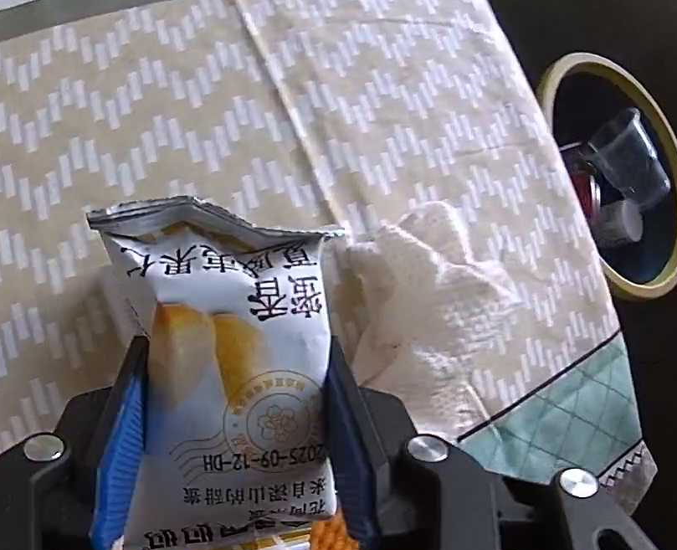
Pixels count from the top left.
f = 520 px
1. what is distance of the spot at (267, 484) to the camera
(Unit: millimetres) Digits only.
103
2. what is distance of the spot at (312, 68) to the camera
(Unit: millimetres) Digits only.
261
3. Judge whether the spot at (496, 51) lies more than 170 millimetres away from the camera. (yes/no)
Yes
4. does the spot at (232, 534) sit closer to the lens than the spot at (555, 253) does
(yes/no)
Yes
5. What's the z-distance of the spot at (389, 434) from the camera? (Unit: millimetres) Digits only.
87
